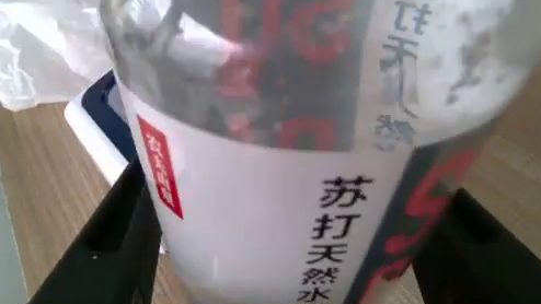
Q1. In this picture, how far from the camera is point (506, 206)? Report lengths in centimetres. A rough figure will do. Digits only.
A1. 19

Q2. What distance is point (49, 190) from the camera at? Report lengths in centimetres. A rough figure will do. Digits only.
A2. 23

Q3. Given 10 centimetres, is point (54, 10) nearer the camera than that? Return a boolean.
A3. false

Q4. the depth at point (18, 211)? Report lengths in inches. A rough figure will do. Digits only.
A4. 9

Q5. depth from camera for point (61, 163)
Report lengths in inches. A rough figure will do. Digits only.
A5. 10

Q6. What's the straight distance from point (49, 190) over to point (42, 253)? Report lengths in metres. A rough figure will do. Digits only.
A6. 0.05

